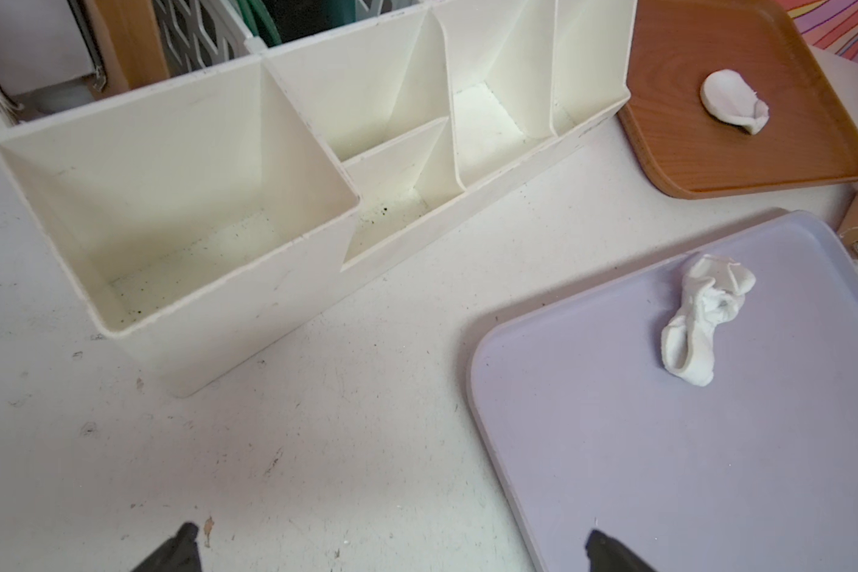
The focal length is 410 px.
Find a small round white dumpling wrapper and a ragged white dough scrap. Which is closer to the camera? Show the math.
Small round white dumpling wrapper: pixel (735, 101), depth: about 37.3 cm
Ragged white dough scrap: pixel (698, 325), depth: about 27.0 cm
Depths: 27.0 < 37.3
Closer: ragged white dough scrap
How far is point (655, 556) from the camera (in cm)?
22.2
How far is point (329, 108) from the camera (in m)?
0.183
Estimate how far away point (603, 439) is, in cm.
23.5
